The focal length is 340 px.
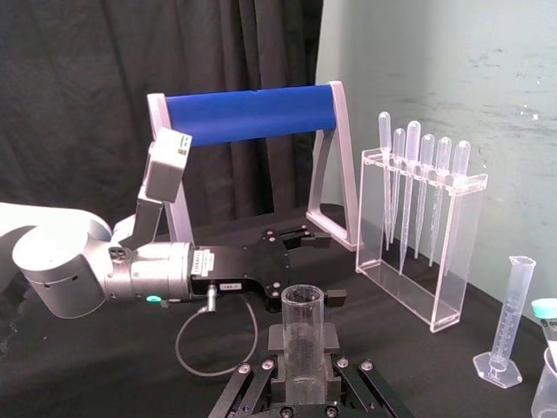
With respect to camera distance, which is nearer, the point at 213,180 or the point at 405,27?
the point at 405,27

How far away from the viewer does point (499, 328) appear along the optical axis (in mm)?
337

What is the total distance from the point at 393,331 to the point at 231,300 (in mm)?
222

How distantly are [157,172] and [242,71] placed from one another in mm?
752

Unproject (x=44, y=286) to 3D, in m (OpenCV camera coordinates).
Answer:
(-0.206, 0.065, 0.298)

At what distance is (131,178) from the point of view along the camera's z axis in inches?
43.09

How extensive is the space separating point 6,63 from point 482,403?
48.27 inches

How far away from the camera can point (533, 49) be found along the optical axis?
0.614m

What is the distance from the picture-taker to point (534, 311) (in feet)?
0.962

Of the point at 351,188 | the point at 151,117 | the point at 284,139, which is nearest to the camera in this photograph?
the point at 151,117

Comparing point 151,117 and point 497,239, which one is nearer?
point 151,117

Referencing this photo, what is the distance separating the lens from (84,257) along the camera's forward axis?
0.306 m

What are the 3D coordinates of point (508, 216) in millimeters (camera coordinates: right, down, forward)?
(484, 7, 718)

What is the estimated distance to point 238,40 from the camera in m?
0.878

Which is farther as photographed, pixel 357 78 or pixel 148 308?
pixel 357 78

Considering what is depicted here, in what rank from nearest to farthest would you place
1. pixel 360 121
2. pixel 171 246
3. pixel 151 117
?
pixel 171 246, pixel 151 117, pixel 360 121

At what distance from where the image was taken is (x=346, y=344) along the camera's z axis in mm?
407

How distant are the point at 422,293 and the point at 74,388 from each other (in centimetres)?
44.5

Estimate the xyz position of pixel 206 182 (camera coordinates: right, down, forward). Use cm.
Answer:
(-23.3, -9.7, 109.6)

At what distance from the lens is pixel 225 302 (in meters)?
0.490

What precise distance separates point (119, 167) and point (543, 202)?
1.097m

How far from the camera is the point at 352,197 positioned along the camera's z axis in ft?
1.957

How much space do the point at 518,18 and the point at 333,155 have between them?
16.34 inches
